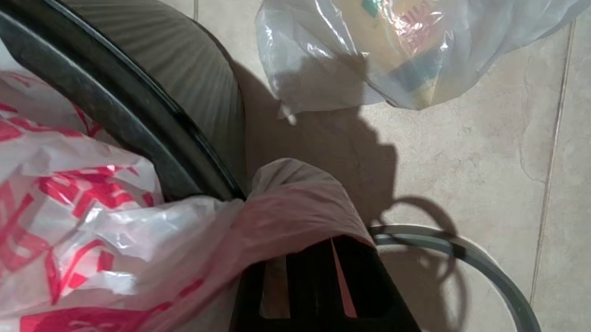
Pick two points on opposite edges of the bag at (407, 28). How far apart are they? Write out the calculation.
Actual size ≈ 21.2 cm
Endpoints: (256, 28), (559, 28)
Size in pixels = 559 - 256 = 303 px
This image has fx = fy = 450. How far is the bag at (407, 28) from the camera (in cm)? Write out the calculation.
Distance from the camera = focal length · actual size / size in pixels = 450 · 21.2 / 303 = 31.5 cm
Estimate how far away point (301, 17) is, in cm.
32.8
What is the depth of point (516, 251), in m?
0.39
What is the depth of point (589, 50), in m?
0.35
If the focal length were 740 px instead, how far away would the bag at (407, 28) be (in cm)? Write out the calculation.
Distance from the camera = focal length · actual size / size in pixels = 740 · 21.2 / 303 = 51.8 cm
